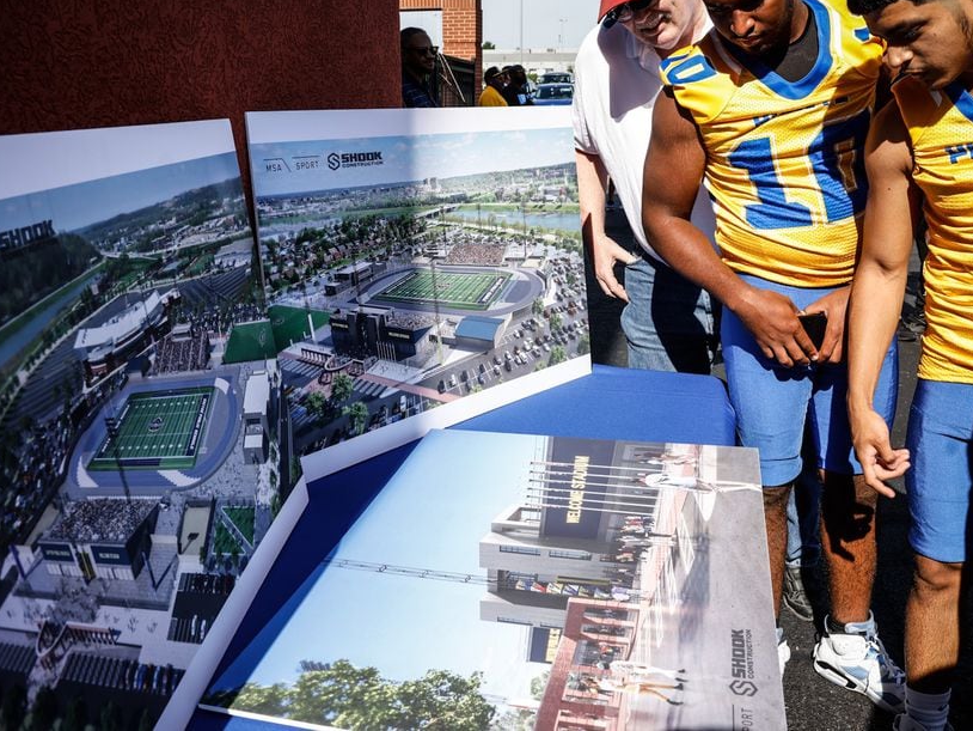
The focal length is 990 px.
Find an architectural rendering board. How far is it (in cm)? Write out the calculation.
Location: (412, 269)
Edges: (283, 464), (527, 108)
Apparent size = sqrt((527 - 283)^2 + (464 - 108)^2) = 432 px
Actual size: about 72.2 cm
Distance from the camera = focal length * actual size / apparent size = 990 * 72.2 / 432 = 165.5 cm
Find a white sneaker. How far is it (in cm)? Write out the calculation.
Location: (861, 665)
Edges: (819, 637), (913, 726)
Apparent size = sqrt((913 - 819)^2 + (726 - 637)^2) = 129 px
Actual size: about 26.8 cm
Distance from the camera = focal length * actual size / apparent size = 990 * 26.8 / 129 = 205.7 cm
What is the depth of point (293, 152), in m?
1.50
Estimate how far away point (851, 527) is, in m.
1.93
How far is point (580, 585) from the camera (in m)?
1.20
